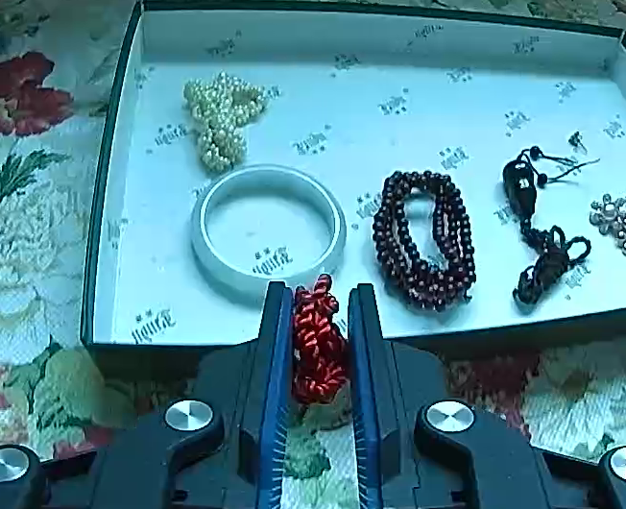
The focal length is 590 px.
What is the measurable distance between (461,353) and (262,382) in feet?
0.54

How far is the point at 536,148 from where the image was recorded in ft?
1.04

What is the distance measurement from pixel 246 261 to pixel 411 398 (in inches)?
7.10

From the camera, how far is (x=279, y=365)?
9.5cm

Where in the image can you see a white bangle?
[270, 231]

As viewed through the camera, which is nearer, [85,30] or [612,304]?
[612,304]

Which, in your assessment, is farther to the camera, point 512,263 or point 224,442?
point 512,263

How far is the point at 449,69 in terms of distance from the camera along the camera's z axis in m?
0.36

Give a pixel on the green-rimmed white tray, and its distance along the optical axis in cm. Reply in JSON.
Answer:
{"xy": [514, 89], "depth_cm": 35.4}

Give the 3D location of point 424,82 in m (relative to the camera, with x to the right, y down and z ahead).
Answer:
(0.069, -0.104, 0.346)

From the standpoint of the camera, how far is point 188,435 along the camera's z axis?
0.08 meters

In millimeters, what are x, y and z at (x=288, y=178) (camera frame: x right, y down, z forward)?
(-12, -36, 280)

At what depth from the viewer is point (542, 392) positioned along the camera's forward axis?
0.24 metres

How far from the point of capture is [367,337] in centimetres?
10.3

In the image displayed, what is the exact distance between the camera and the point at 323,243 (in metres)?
0.27

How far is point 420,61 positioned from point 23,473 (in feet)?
1.13

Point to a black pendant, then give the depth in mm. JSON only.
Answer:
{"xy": [524, 186], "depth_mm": 290}

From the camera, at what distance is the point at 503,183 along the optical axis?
307 mm

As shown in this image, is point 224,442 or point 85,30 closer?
point 224,442

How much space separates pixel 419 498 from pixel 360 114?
27.6 cm

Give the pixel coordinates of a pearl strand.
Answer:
(224, 119)
